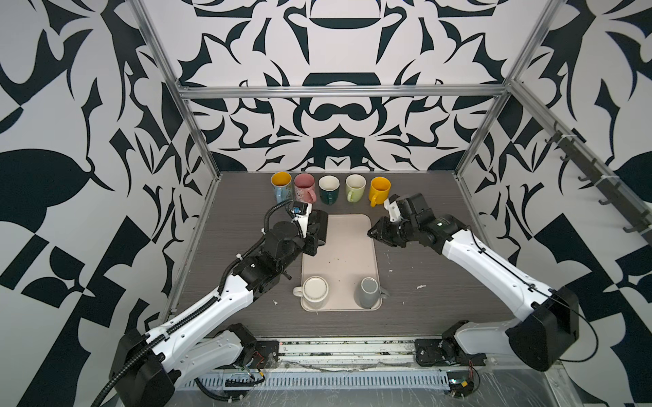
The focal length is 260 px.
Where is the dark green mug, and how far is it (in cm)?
(328, 186), 108.9 cm
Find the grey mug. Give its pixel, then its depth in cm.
(370, 292), 77.6 cm
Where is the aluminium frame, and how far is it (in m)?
(187, 92), 0.953 m
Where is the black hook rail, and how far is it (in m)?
(616, 193), 0.558 m
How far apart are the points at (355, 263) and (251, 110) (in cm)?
72.0
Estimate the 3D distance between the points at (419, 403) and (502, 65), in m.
1.095
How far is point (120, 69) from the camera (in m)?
0.706
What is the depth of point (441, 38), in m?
0.829
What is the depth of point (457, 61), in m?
0.886
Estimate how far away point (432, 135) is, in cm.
113.5
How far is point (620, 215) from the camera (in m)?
0.564
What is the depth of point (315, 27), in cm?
80.2
